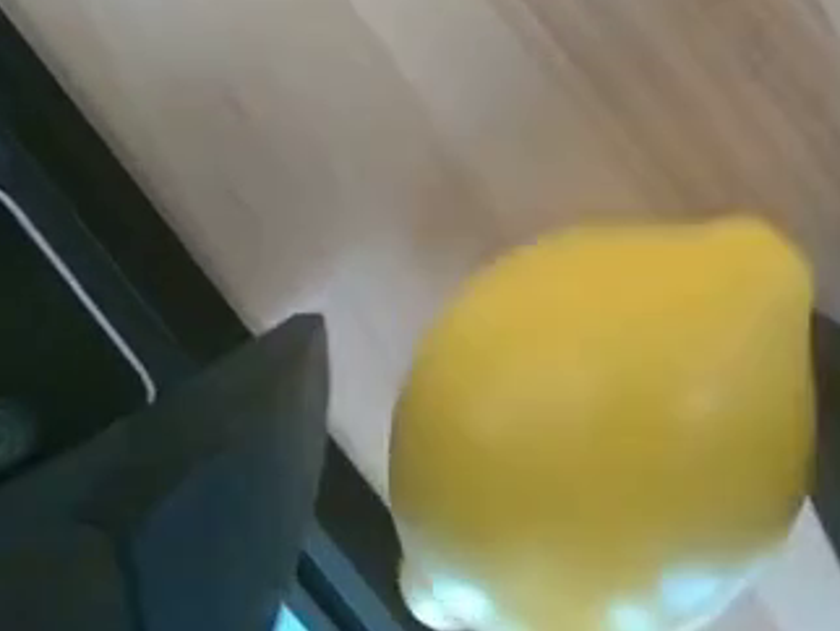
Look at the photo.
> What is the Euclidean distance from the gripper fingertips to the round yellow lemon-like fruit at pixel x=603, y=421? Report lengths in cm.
The round yellow lemon-like fruit at pixel x=603, y=421 is 1.7 centimeters away.
